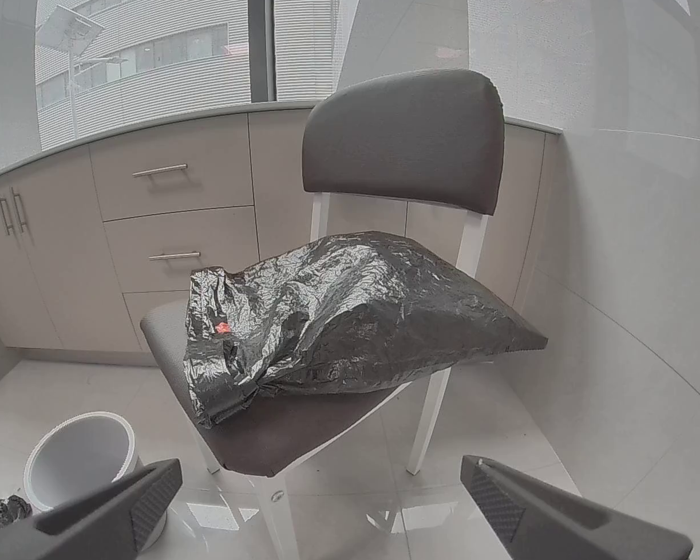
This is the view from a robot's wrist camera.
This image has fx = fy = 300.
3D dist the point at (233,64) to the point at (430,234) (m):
0.949
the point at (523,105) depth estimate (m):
0.810
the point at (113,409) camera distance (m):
0.702
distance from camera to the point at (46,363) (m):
0.834
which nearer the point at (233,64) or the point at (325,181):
point at (325,181)
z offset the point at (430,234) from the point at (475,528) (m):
0.278
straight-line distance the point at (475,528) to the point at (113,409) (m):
1.057
